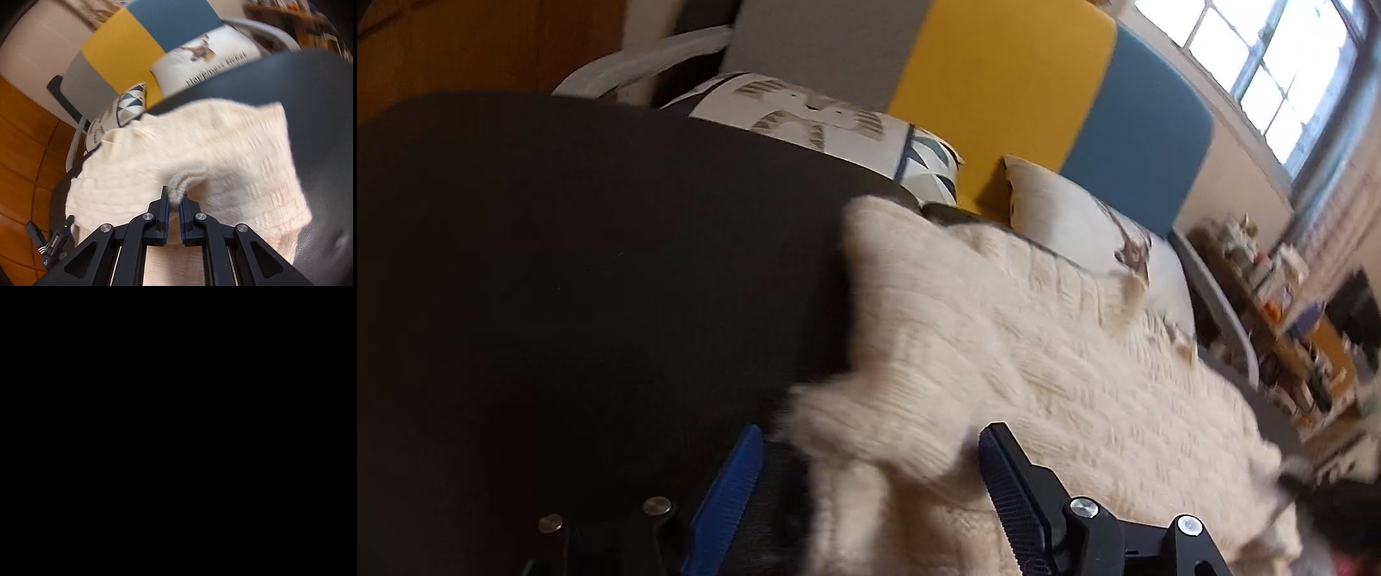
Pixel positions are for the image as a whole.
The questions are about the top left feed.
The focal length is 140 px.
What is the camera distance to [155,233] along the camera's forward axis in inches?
2.68

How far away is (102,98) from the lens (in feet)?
2.463

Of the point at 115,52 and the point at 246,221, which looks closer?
the point at 246,221

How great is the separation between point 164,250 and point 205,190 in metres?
0.090

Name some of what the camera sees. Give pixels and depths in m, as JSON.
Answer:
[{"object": "ribbed cuff", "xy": [177, 187], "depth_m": 0.116}]

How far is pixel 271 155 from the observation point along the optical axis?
108 millimetres

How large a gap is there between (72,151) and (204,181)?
2.852 feet

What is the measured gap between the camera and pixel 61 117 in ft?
3.564

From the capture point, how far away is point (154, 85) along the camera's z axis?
2.341 feet

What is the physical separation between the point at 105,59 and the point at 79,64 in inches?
7.98

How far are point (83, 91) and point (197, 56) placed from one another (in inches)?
29.25

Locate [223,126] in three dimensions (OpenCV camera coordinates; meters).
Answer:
(0.062, -0.034, 0.161)

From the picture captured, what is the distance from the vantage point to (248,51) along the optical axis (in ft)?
1.148

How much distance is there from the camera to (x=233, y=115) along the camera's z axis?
15.7cm

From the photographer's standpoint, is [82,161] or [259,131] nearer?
[259,131]

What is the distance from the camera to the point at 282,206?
0.082 m

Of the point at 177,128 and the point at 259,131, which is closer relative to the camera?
the point at 259,131

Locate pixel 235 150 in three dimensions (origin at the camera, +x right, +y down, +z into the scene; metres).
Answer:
(0.068, -0.004, 0.138)
